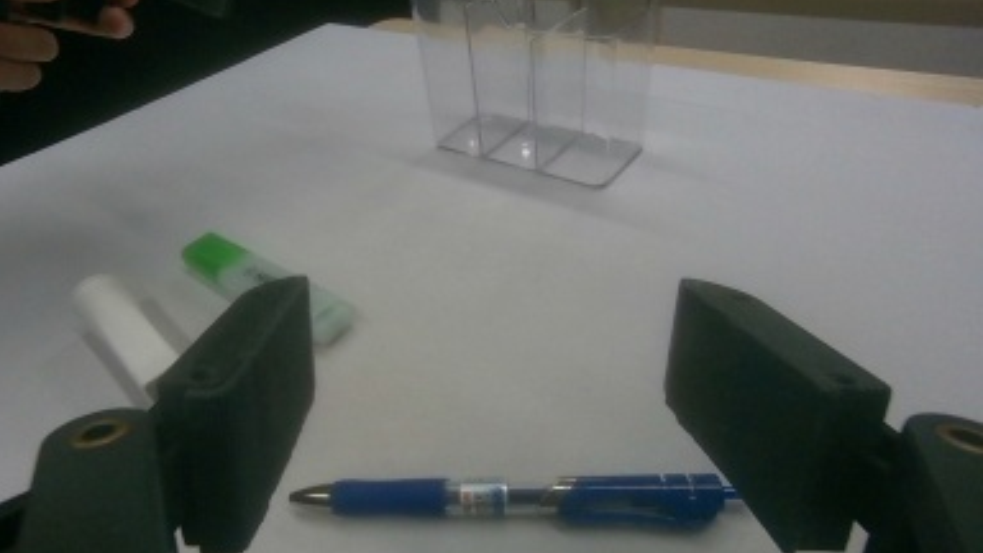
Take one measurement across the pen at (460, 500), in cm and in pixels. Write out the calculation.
Actual size ≈ 13.9 cm
Endpoints: (290, 500), (725, 500)
Size in the image = 725 − 290 = 435 px
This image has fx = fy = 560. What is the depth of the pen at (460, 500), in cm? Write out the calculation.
Depth = focal length × actual size ÷ size in the image = 560 × 13.9 ÷ 435 = 17.9 cm
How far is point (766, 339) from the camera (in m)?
0.076
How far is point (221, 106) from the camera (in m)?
0.504
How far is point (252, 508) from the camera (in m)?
0.069
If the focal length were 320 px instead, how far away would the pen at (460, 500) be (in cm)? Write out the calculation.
Depth = focal length × actual size ÷ size in the image = 320 × 13.9 ÷ 435 = 10.2 cm
